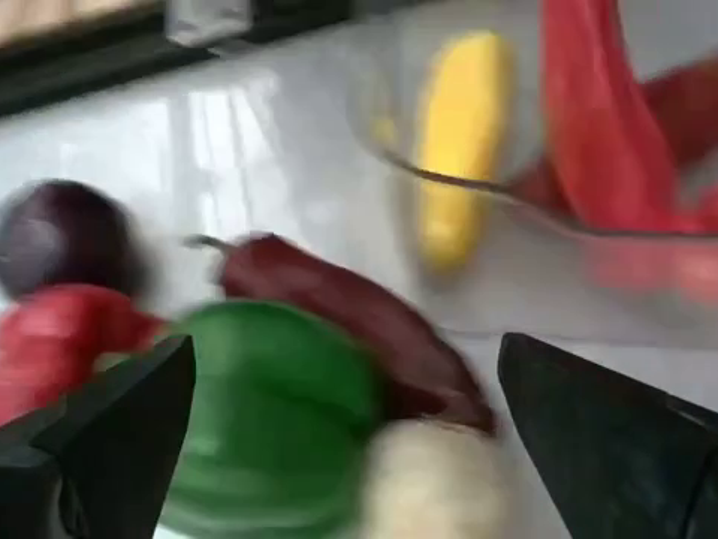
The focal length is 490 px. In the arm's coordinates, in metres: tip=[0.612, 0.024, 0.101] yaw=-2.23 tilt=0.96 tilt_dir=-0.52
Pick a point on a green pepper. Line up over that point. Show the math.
Green pepper: at (286, 409)
Going straight down, the gripper lands at: (362, 412)
Gap right in the picture: about -0.020 m
Gap up in the picture: about -0.002 m
Picture right, in the arm's axes = (cos(yaw), sin(yaw)) = (cos(-2.23), sin(-2.23)) = (-0.612, -0.790)
Picture up, in the arm's axes = (-sin(yaw), cos(yaw)) = (0.790, -0.612)
Move = gap right * picture right + gap up * picture up = -0.020 * (-0.612, -0.790) + (-0.002) * (0.790, -0.612) = (0.011, 0.017) m
New position = tip + move = (0.612, 0.024) + (0.011, 0.017) = (0.623, 0.041) m
Distance to move = sqrt(0.011^2 + 0.017^2) = 0.02025 m
Lined up to begin with (within 0.02 m)? 0.02025 >= 0.02, so no
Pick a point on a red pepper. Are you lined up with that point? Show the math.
Red pepper: at (615, 166)
Going straight down, the gripper lands at: (362, 412)
Gap right in the picture: about 0.098 m
Gap up in the picture: about 0.085 m
Picture right, in the arm's axes = (cos(yaw), sin(yaw)) = (cos(-2.23), sin(-2.23)) = (-0.612, -0.790)
Picture up, in the arm's axes = (-sin(yaw), cos(yaw)) = (0.790, -0.612)
Move = gap right * picture right + gap up * picture up = 0.098 * (-0.612, -0.790) + 0.085 * (0.790, -0.612) = (0.007, -0.129) m
New position = tip + move = (0.612, 0.024) + (0.007, -0.129) = (0.619, -0.105) m
Distance to move = sqrt(0.007^2 + (-0.129)^2) = 0.129 m
Lined up (within 0.02 m)? 0.129 >= 0.02, so no
